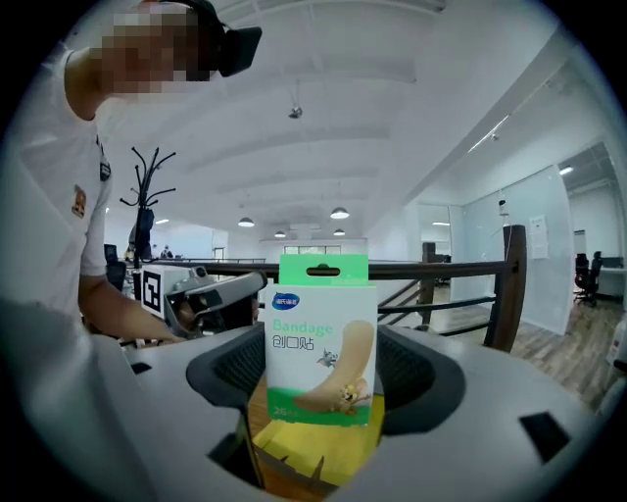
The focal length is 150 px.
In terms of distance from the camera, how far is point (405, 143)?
7.141ft

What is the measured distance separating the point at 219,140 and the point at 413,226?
5.201 metres

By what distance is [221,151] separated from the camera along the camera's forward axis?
119.40 inches

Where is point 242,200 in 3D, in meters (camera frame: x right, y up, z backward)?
(-2.859, 2.072, -5.294)

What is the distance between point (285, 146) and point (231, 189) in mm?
2772

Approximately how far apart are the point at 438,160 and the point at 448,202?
2.446 meters

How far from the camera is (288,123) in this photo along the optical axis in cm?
250.1

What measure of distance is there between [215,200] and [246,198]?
131.2 cm

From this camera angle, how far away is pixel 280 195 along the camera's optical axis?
5.218 metres

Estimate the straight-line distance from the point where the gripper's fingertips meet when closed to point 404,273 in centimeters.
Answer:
75.7

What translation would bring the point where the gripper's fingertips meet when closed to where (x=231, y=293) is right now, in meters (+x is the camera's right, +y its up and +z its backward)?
(-0.095, 0.003, -0.058)

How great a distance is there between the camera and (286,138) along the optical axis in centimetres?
293.4

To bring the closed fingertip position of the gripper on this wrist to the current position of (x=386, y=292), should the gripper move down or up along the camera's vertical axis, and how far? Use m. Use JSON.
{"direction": "down", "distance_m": 0.643}

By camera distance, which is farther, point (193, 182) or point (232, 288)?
point (193, 182)

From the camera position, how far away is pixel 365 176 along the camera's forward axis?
14.244ft

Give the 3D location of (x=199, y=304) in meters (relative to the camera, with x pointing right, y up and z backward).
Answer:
(-0.145, -0.064, -0.152)

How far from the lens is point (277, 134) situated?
2797 mm

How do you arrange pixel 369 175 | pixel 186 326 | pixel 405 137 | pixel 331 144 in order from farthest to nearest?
pixel 369 175, pixel 331 144, pixel 405 137, pixel 186 326

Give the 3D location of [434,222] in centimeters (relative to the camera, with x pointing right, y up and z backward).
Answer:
(350.1, 91.6, -361.4)

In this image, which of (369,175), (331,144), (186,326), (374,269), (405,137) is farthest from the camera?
(369,175)

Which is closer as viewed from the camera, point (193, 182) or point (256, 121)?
point (256, 121)

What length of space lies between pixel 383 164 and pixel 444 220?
2435 mm

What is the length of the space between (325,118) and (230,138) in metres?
2.236

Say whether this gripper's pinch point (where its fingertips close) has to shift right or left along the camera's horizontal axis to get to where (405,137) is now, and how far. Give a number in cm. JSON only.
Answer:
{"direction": "right", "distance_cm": 169.8}

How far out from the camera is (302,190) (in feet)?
16.326

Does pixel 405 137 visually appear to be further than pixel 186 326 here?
Yes

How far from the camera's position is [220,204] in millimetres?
5251
